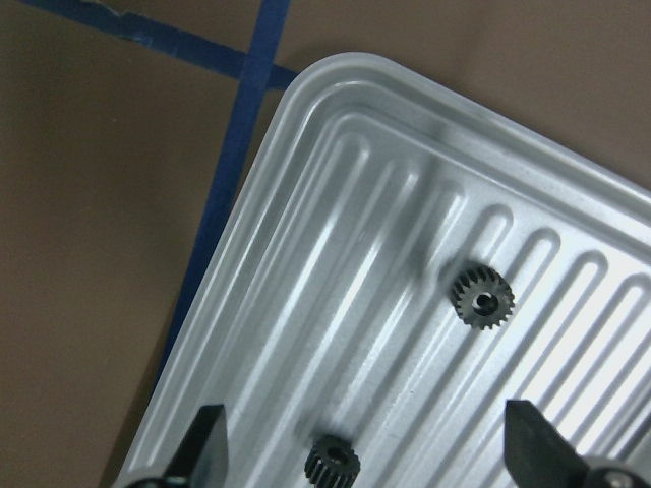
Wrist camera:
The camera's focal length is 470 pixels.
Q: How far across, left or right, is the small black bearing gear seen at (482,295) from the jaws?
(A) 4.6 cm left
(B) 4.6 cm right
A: B
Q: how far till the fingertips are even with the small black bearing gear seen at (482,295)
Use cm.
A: 2.0 cm
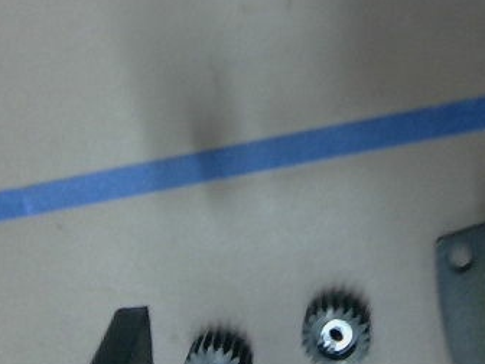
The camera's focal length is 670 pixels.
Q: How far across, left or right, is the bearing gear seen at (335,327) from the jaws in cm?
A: 0.9 cm right
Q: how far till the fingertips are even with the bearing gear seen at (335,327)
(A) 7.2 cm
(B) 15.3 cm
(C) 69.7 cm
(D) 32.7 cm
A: A
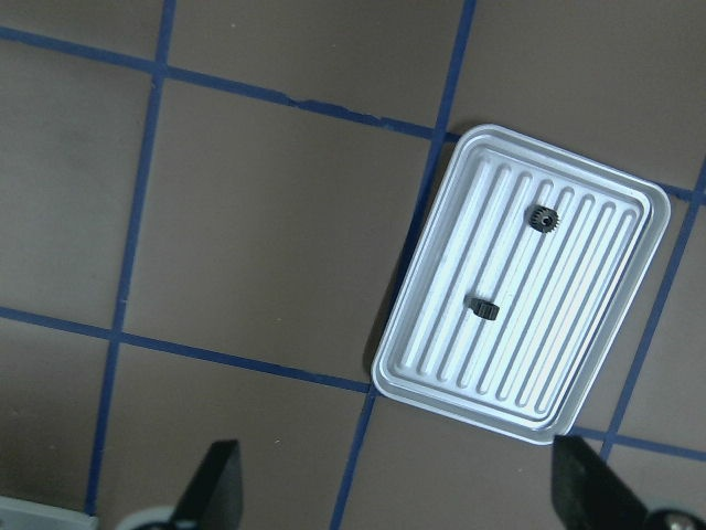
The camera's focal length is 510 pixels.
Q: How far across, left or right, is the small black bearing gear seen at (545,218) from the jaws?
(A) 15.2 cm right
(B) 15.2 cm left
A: A
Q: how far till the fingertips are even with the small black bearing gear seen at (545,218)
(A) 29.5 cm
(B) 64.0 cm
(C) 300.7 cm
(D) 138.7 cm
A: A
